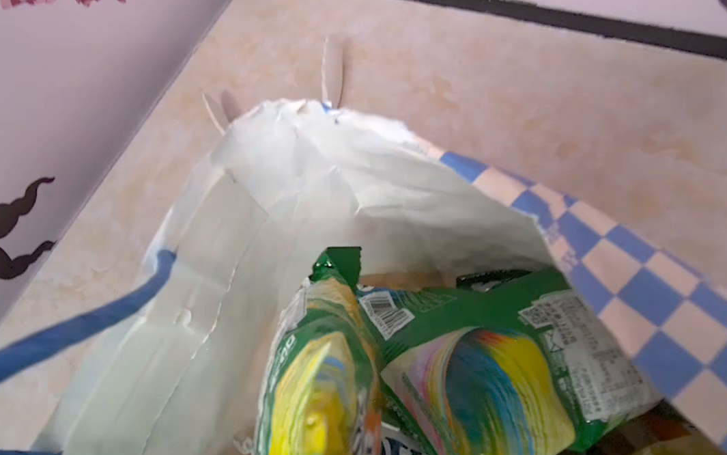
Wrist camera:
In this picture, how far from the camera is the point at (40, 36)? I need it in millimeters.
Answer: Maybe 500 mm.
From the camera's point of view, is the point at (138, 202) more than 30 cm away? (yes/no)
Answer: yes
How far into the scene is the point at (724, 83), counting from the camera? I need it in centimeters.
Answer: About 40 cm from the camera.
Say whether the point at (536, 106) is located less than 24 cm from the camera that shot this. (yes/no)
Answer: no
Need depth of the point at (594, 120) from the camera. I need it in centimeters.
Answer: Looks like 42 cm.
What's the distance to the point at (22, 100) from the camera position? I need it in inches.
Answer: I'd estimate 20 in.
